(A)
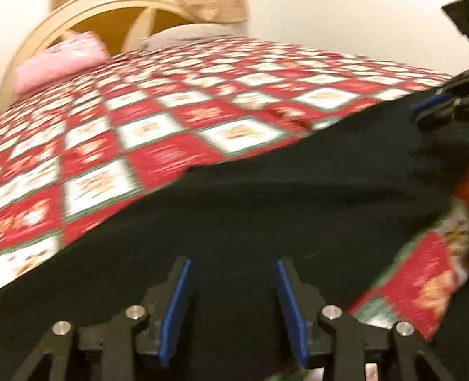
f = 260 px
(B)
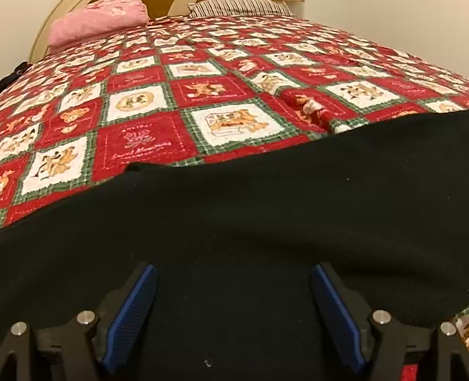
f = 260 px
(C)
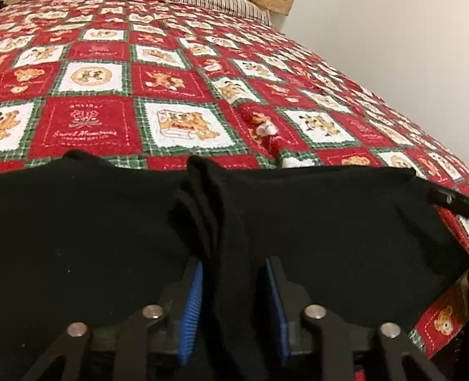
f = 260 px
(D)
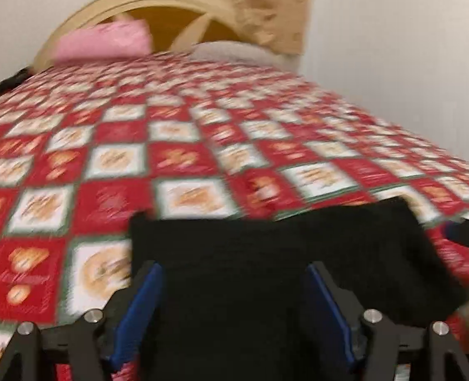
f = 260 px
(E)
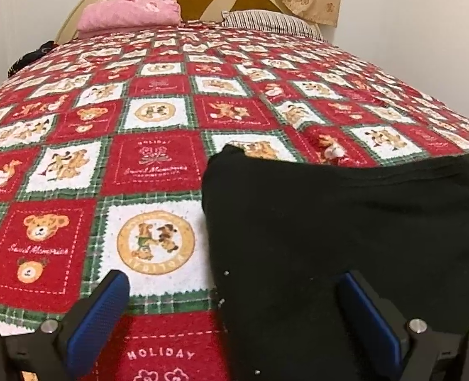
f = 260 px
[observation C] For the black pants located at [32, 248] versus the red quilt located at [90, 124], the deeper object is the red quilt.
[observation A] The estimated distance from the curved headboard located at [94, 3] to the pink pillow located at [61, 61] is 58.2 cm.
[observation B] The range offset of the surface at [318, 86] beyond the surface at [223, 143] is 8.4 cm.
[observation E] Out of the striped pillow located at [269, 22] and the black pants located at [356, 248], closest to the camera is the black pants.
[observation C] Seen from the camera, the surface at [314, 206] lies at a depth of 16.4 cm.
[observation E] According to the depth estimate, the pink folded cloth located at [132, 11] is 101.0 cm from the camera.
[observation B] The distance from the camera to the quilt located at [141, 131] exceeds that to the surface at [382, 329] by 17.5 cm.
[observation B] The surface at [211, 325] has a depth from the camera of 9.3 cm.
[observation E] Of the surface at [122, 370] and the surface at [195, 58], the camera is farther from the surface at [195, 58].
